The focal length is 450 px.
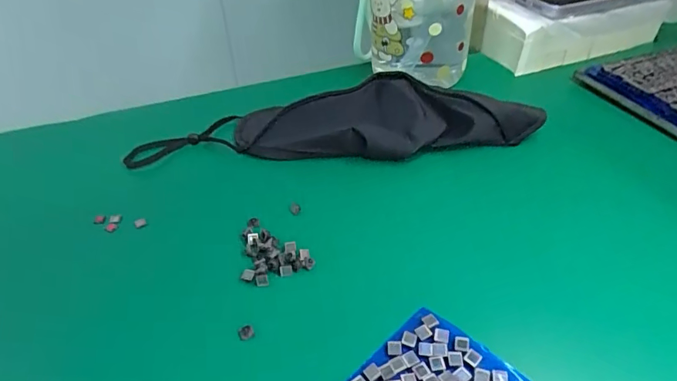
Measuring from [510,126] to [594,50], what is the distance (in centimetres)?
18.1

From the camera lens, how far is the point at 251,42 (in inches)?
38.94

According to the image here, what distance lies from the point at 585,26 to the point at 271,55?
32.22 inches

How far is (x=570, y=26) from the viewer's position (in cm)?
37.9

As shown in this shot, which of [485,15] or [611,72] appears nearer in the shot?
[611,72]

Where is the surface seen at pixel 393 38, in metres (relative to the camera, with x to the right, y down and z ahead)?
(0.043, -0.118, 0.346)

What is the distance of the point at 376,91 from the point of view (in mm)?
321

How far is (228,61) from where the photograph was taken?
1053 millimetres

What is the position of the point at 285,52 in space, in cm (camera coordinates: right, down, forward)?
(-13.0, -34.0, 110.0)

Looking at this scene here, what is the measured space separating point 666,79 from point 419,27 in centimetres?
19.9

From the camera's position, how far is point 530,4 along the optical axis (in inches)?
15.10

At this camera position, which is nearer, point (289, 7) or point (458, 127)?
point (458, 127)

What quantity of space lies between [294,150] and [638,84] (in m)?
0.271

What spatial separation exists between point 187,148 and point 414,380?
22.6 cm

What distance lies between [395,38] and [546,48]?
0.463 ft

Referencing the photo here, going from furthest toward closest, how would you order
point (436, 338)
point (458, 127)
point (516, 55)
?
point (516, 55)
point (458, 127)
point (436, 338)

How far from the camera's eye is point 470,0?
1.134 ft

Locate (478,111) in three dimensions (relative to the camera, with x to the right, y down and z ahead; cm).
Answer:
(9.3, -5.3, 29.6)

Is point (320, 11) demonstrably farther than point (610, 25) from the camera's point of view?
Yes

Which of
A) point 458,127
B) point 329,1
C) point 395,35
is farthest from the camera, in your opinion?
point 329,1

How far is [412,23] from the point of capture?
1.150ft

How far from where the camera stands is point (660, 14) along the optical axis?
1.355 ft

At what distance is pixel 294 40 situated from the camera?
1011 mm
